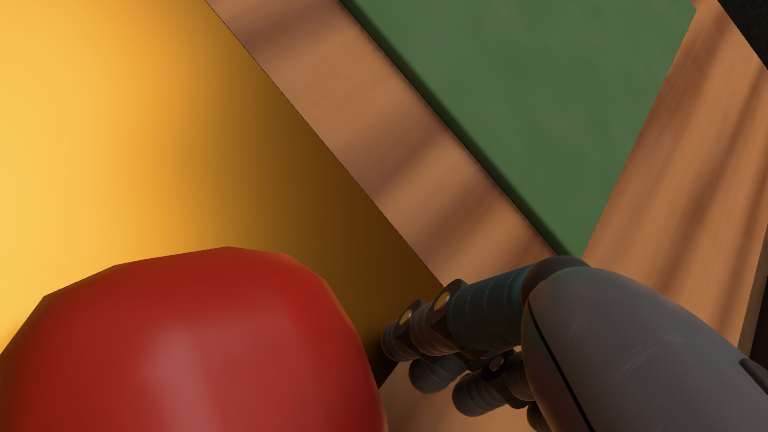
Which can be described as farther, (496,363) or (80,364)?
(496,363)

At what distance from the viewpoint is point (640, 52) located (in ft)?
1.502

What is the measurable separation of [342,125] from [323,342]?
14.1 cm

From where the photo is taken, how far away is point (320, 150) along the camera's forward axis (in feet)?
0.789

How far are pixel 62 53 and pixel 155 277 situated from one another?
87 millimetres

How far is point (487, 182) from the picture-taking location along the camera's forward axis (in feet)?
1.063

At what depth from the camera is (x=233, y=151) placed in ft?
0.718

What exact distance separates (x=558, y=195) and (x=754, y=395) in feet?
0.823

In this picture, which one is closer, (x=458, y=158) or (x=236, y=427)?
(x=236, y=427)

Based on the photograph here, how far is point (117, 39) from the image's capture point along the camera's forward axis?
8.25 inches

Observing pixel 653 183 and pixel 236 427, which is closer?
pixel 236 427

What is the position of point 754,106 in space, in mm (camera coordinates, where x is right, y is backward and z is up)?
(303, -567, 90)

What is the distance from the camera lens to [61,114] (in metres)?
0.190

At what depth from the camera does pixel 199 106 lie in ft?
0.714

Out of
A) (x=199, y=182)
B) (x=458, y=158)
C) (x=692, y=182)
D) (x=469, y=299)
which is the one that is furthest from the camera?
(x=692, y=182)

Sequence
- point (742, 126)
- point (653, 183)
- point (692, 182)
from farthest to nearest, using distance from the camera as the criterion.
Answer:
1. point (742, 126)
2. point (692, 182)
3. point (653, 183)

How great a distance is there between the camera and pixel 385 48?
312mm

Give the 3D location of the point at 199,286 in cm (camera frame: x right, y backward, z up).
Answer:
(-4.0, -14.9, -1.5)

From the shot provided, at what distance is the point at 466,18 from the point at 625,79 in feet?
0.442

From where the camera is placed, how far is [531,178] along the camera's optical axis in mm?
332

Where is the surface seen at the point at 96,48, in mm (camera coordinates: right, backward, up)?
(-85, -204, 49)

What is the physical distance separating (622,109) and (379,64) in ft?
0.581

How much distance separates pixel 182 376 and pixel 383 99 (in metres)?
0.192
